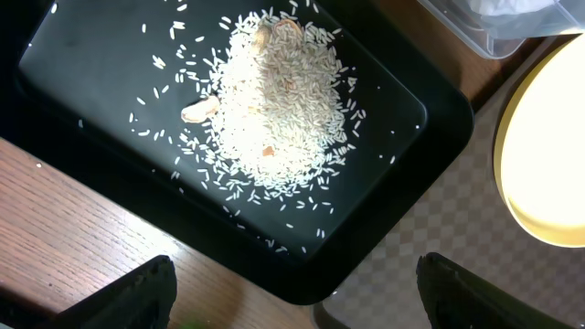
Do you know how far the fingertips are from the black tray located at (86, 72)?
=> 19.2 cm.
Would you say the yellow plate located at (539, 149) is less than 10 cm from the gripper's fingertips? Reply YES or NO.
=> NO.
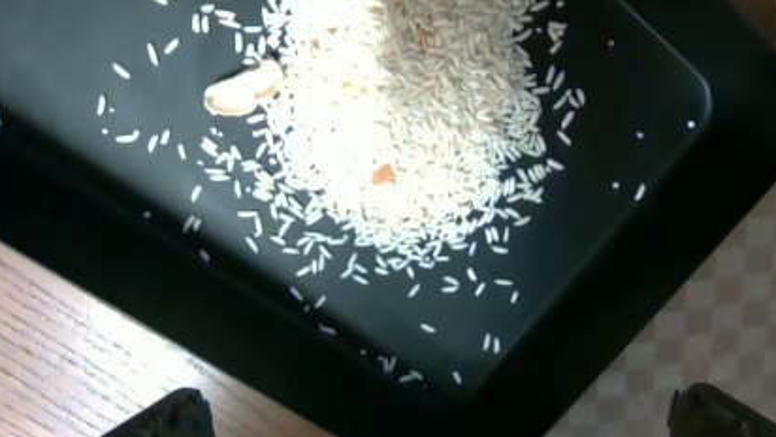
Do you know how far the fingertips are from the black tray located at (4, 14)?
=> 19.3 cm.
